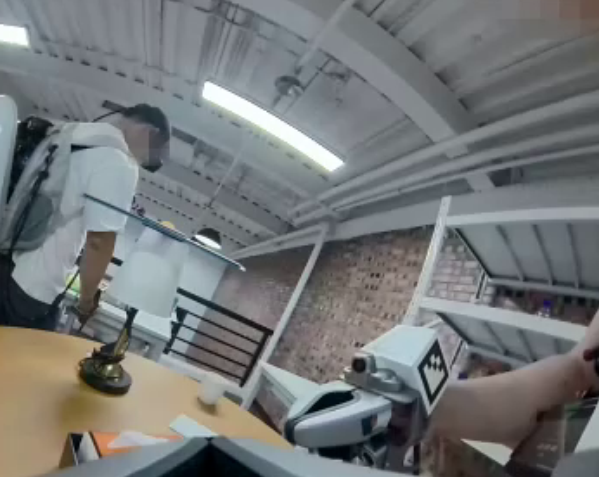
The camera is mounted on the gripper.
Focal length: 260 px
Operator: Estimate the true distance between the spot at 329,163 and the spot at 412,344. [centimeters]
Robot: 213.9cm
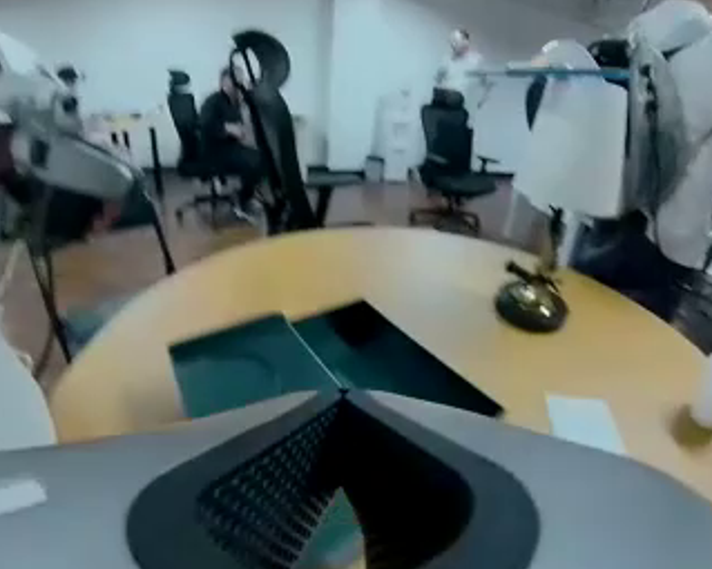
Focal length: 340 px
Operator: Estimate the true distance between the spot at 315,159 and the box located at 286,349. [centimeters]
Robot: 416.7cm
